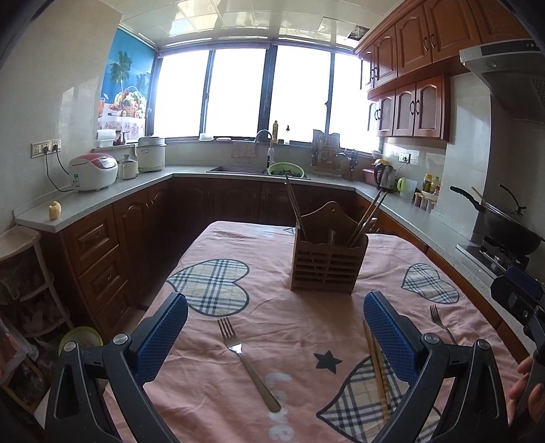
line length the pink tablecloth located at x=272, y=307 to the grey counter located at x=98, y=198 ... 99.3 centimeters.
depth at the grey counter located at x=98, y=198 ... 83.2 centimeters.
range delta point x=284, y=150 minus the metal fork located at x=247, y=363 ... 168.7 centimeters.
